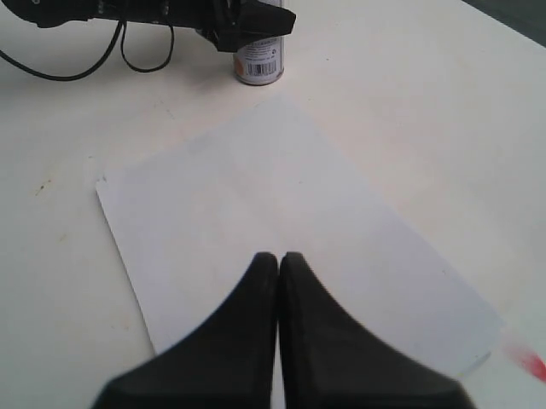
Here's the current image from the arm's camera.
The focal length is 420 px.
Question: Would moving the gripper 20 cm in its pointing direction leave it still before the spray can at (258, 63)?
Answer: Yes.

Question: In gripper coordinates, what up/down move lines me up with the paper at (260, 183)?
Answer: Down by 6.1 cm.

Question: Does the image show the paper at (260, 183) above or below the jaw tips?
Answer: Above.

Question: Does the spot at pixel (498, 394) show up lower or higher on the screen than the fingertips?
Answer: Lower.

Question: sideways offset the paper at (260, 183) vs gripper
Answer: Left by 0.9 cm.

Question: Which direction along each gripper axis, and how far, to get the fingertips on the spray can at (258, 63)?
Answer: Left by 1.2 cm, then up by 4.0 cm, then forward by 37.6 cm.

